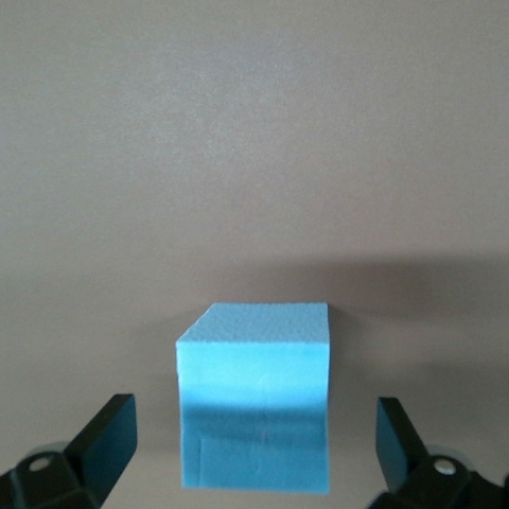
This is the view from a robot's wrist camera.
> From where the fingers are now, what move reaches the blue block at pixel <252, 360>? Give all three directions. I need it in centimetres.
0.2 centimeters left, 2.4 centimeters up, 1.4 centimeters back
